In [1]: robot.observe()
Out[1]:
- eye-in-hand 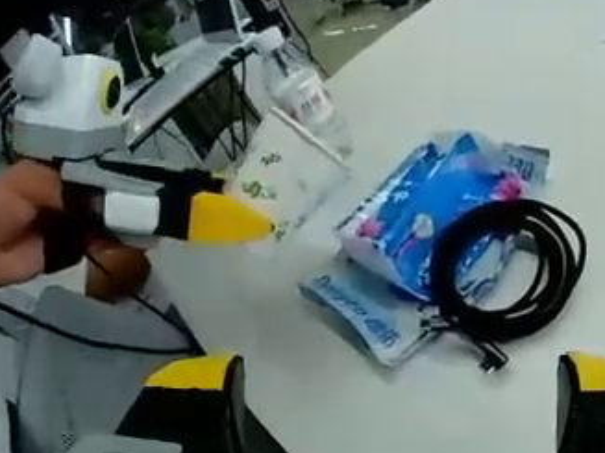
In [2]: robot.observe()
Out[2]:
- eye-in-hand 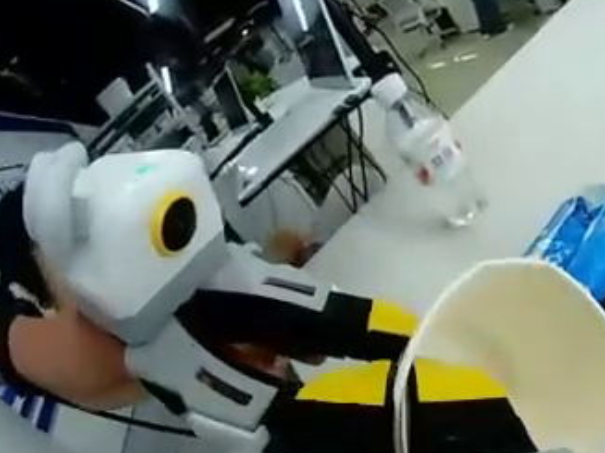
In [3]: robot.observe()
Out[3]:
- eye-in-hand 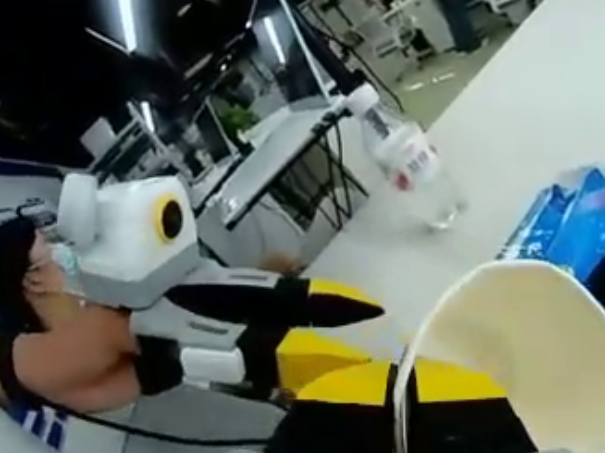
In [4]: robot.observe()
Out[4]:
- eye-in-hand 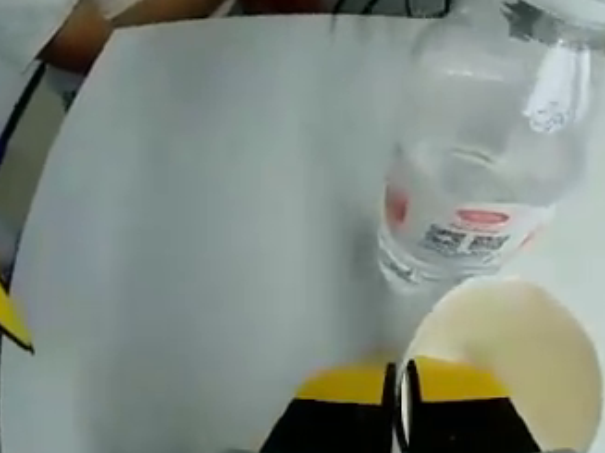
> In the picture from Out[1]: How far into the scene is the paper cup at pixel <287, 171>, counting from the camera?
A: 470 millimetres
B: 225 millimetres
B: 225 millimetres
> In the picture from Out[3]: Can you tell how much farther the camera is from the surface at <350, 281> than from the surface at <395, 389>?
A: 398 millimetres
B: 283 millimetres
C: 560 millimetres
A: 398 millimetres
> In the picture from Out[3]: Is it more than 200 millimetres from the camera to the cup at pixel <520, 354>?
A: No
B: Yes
A: No
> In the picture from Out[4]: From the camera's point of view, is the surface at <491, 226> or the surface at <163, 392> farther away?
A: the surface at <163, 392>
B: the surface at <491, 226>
A: the surface at <163, 392>
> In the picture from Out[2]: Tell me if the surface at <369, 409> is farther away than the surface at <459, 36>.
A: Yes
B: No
B: No
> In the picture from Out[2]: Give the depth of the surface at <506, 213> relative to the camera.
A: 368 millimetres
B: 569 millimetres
A: 368 millimetres
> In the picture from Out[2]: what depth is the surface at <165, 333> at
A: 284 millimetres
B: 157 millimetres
B: 157 millimetres
